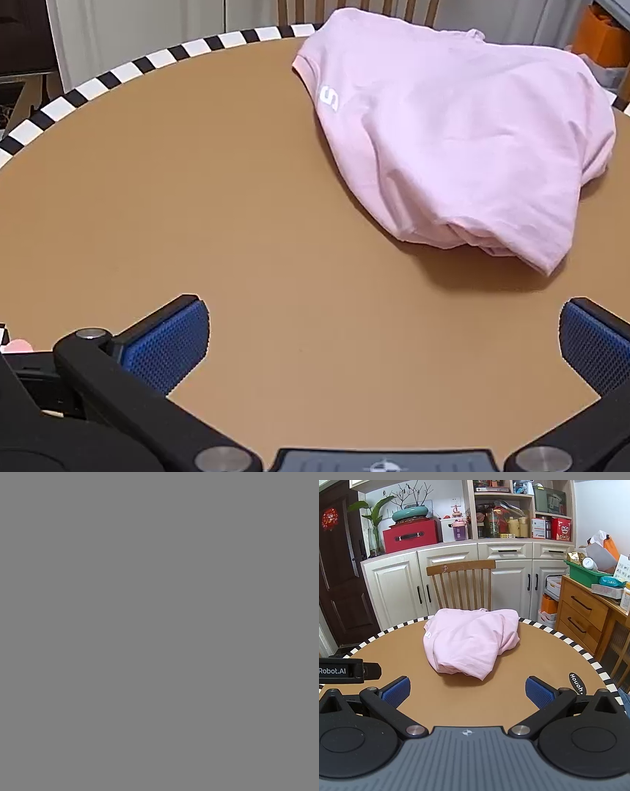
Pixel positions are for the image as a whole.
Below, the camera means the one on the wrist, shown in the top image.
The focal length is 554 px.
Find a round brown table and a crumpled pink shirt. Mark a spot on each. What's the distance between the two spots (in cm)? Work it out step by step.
Round brown table: at (146, 188), depth ≈ 44.1 cm
Crumpled pink shirt: at (454, 130), depth ≈ 47.5 cm
Offset across the image ≈ 27.0 cm
Depth offset = 47.5 − 44.1 = 3.4 cm
Total distance = √(offset across the image² + depth offset²) = √(27.0² + 3.4²) = 27.2 cm
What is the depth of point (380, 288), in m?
0.41
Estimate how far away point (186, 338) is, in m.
0.12
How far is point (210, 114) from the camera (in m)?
0.52
